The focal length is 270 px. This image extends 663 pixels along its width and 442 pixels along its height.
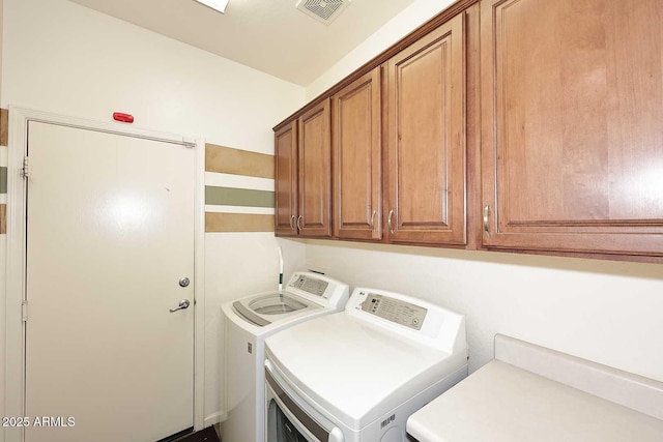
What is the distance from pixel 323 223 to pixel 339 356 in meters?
0.79

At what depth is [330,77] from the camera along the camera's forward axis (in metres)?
2.24

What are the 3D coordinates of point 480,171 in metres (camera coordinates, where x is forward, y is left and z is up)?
(0.95, -0.52, 0.17)

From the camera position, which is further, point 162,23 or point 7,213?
point 162,23

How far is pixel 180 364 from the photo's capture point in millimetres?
1912

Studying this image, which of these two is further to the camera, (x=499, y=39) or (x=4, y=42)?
(x=4, y=42)

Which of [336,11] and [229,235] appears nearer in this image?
[336,11]

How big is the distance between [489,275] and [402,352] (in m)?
0.56

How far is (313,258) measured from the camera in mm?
2443

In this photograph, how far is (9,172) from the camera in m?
1.42

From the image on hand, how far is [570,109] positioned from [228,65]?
221 cm

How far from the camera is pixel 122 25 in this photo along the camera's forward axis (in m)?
1.73

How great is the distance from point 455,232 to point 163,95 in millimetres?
2034

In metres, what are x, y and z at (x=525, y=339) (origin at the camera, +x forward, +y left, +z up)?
(1.16, -0.83, -0.51)

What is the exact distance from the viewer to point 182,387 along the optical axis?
1.92 meters

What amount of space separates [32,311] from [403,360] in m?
1.96

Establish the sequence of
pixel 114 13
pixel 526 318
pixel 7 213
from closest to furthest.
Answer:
pixel 526 318 → pixel 7 213 → pixel 114 13

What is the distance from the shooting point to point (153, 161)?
182 cm

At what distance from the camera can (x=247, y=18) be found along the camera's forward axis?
5.56ft

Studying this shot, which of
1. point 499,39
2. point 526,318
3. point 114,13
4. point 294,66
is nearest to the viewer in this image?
point 499,39

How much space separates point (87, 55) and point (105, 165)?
0.65 m

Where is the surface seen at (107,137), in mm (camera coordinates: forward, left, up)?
(1678, 1384, 518)

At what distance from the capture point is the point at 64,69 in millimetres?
1566
